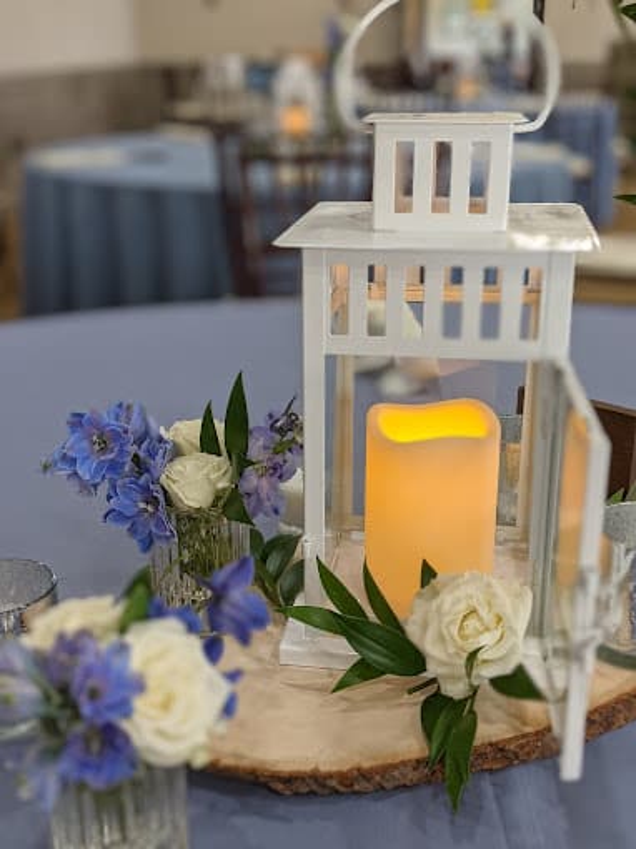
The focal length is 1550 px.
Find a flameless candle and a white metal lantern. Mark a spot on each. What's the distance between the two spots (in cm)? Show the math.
Flameless candle: pixel (430, 491), depth ≈ 85.3 cm
White metal lantern: pixel (523, 333), depth ≈ 83.9 cm
Difference in the image plane ≈ 9.9 cm
Depth difference = 85.3 − 83.9 = 1.4 cm
Total distance = √(difference in the image plane² + depth difference²) = √(9.9² + 1.4²) = 10.0 cm
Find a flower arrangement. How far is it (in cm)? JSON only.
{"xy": [183, 475], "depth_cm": 89.4}
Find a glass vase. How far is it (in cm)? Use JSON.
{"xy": [195, 555], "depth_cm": 92.3}
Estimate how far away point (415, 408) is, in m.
0.882
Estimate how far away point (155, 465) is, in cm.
88.9
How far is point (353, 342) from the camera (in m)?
0.829
